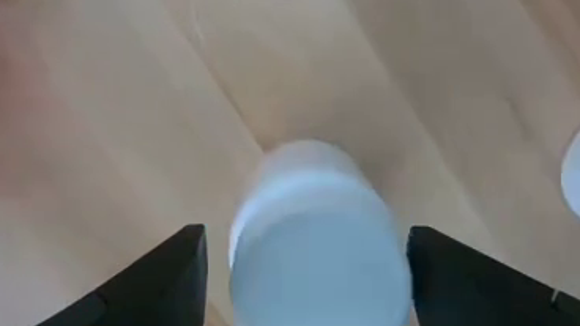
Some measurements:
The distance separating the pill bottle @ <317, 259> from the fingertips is 1.2 cm.
